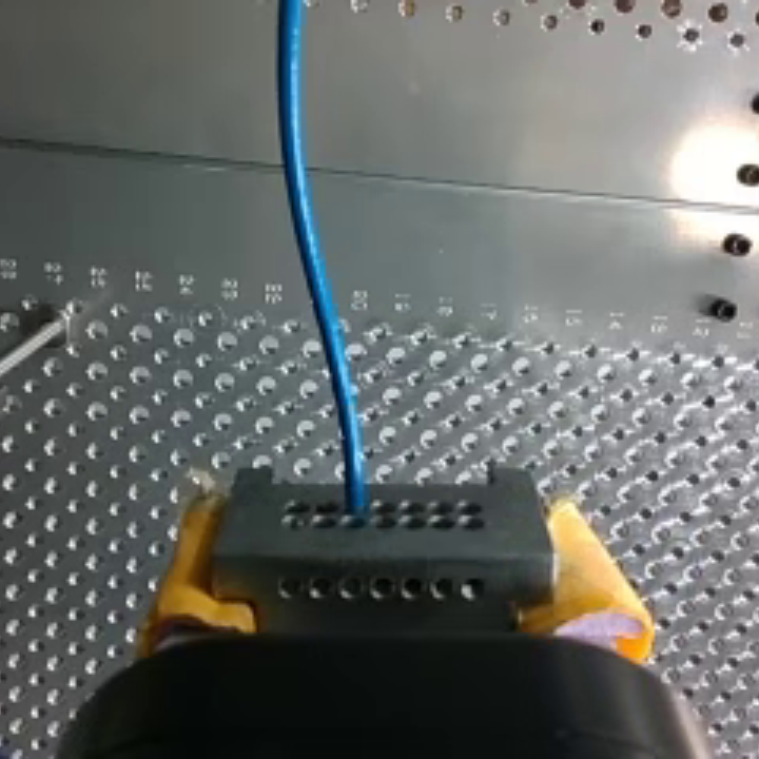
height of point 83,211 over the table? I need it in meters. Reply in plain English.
Its height is 0.000 metres.
